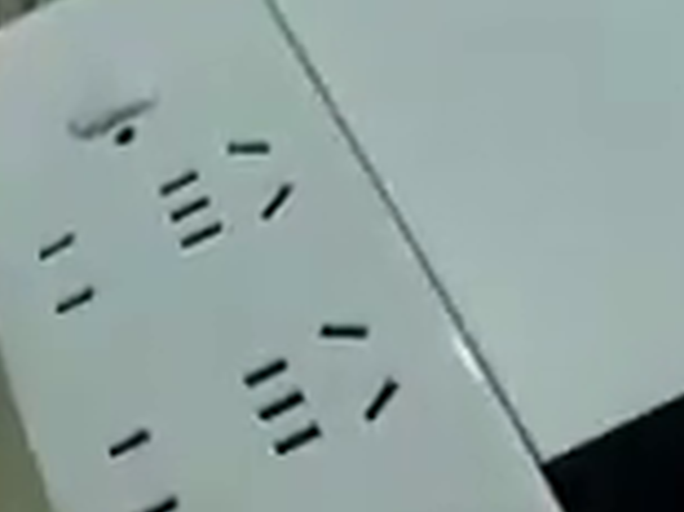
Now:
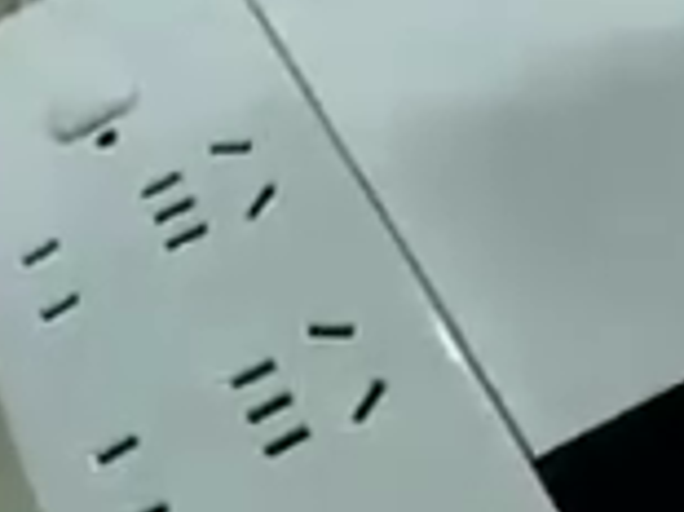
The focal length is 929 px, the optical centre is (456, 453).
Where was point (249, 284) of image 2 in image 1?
[263, 283]
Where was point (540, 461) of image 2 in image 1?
[549, 465]
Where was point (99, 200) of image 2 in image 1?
[115, 197]
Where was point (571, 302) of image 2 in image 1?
[582, 308]
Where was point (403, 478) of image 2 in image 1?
[412, 479]
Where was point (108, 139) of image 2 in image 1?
[126, 136]
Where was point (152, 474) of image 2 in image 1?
[162, 469]
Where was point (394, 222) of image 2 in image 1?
[409, 226]
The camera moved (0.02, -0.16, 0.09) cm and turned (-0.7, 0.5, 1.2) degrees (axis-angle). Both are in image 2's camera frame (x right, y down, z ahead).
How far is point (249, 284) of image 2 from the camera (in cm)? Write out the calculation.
Match in image 1: (263, 283)
Lens distortion: small
Without the rotation = (263, 283) rotated by (0.7, -0.5, -1.2) degrees = (250, 275)
Parallax in y = 275 - 284 = -9 px, too small to triangulate
Depth ~ 14.9 cm
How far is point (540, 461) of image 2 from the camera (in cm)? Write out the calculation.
Match in image 1: (549, 465)
Lens distortion: small
Without the rotation = (549, 465) rotated by (0.7, -0.5, -1.2) degrees = (541, 452)
Parallax in y = 452 - 461 = -9 px, too small to triangulate
Depth ~ 15.6 cm
